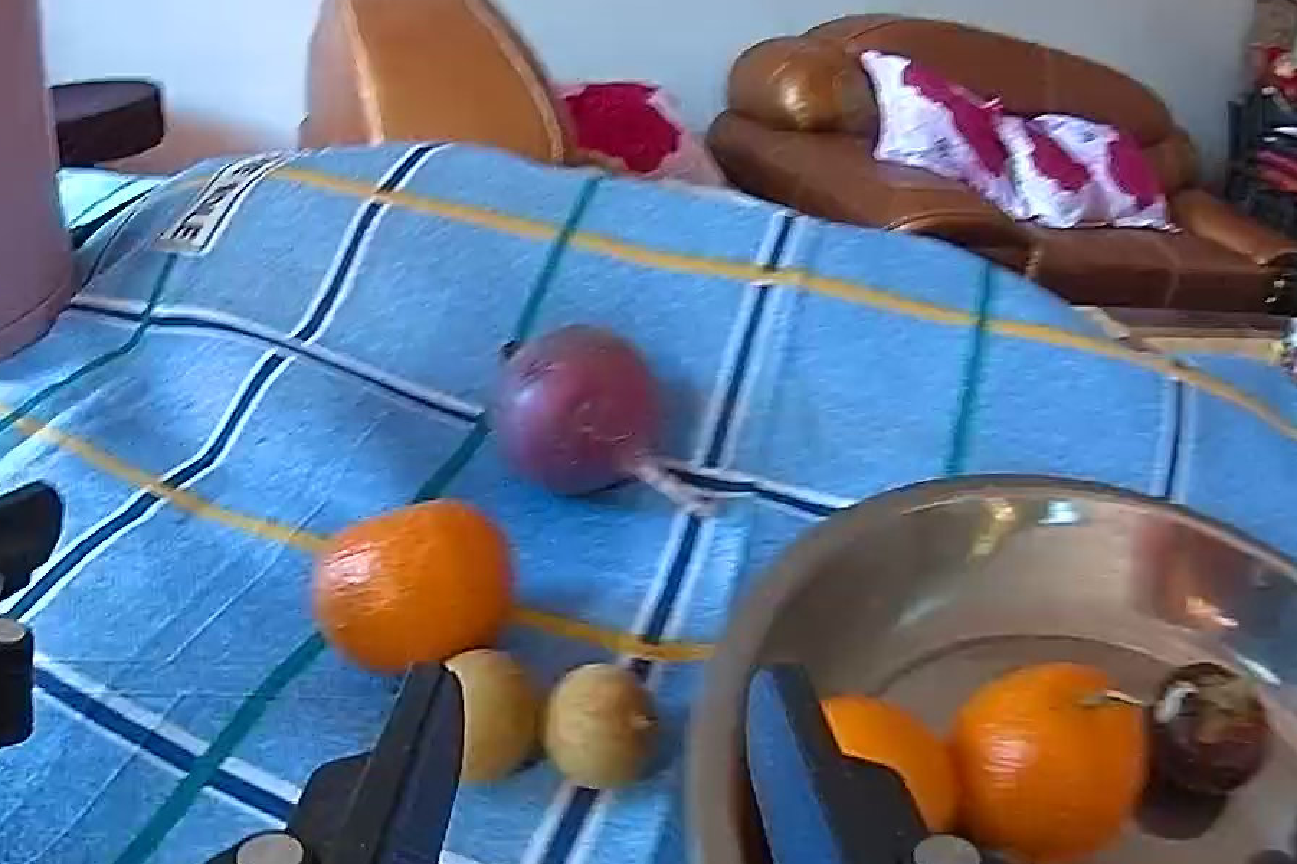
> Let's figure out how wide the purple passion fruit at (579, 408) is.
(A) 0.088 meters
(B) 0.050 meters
B
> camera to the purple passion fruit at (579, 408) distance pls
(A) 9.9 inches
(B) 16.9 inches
A
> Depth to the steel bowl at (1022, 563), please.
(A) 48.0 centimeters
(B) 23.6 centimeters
B
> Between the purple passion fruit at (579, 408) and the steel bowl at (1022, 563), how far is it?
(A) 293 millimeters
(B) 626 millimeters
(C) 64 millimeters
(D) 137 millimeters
D
